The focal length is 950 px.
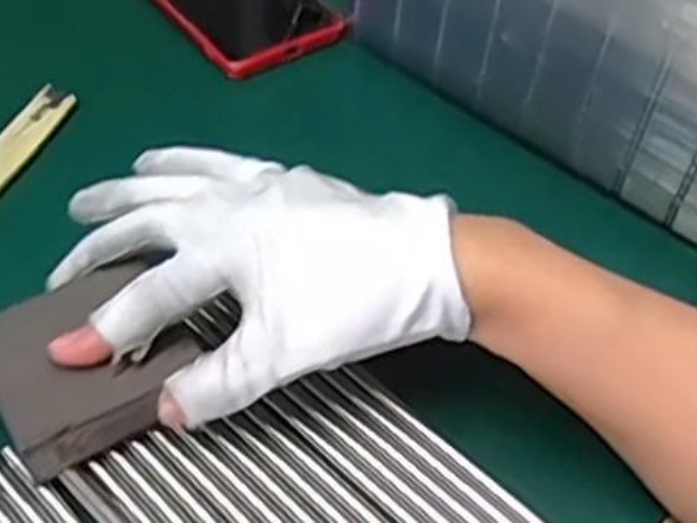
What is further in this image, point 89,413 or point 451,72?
point 451,72

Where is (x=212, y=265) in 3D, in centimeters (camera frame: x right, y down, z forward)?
(-4.7, 0.1, 32.7)

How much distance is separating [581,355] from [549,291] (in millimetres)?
24

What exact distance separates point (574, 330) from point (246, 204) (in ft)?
0.40

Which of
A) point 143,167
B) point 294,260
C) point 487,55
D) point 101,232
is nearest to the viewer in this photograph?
point 294,260

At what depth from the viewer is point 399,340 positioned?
328mm

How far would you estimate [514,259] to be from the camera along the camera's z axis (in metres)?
0.33

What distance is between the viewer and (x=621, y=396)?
328 millimetres

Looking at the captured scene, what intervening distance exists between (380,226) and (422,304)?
0.099 feet

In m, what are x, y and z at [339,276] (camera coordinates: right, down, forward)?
(-0.003, 0.005, 0.323)

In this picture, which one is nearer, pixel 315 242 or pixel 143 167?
pixel 315 242

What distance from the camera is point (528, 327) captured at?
32.8 centimetres

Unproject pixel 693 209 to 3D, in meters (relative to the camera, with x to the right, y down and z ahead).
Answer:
(0.156, -0.024, 0.435)

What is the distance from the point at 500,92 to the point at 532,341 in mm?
172

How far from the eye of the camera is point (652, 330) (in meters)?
0.33

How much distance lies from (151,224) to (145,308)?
1.50 inches

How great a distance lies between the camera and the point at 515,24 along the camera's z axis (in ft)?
1.43

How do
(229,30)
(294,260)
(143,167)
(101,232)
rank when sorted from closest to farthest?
1. (294,260)
2. (101,232)
3. (143,167)
4. (229,30)

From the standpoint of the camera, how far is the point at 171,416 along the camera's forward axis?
0.33 meters

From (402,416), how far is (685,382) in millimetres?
104

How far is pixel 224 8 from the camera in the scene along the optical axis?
668mm

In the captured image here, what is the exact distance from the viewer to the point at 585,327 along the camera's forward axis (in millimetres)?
324

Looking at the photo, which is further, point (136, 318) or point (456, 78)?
point (456, 78)
